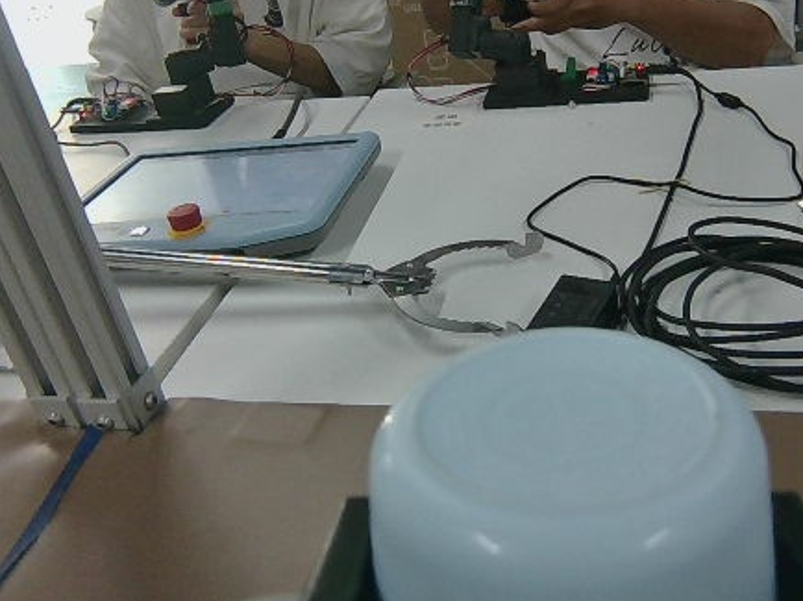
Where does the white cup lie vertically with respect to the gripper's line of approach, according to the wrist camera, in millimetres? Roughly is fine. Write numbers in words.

Twenty-eight millimetres up

